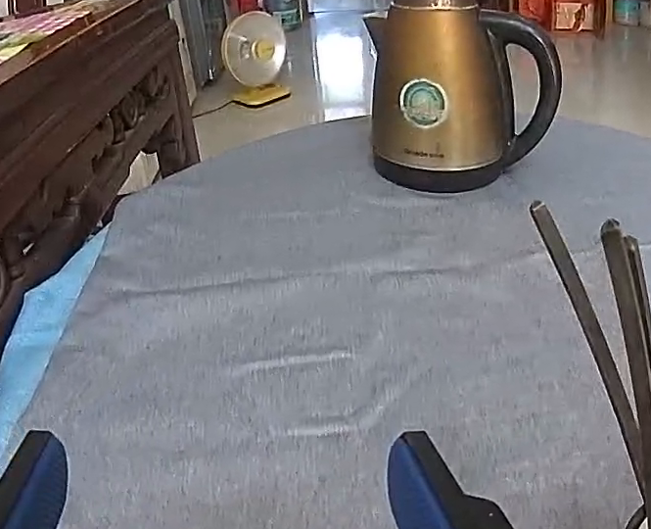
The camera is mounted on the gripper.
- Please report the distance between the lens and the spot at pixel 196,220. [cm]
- Maybe 62.7 centimeters.
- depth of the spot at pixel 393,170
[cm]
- The spot at pixel 393,170 sits about 66.8 centimeters away.
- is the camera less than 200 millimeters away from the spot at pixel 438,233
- No.
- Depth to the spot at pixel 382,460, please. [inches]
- 14.3 inches.
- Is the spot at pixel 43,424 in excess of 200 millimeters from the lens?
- Yes.
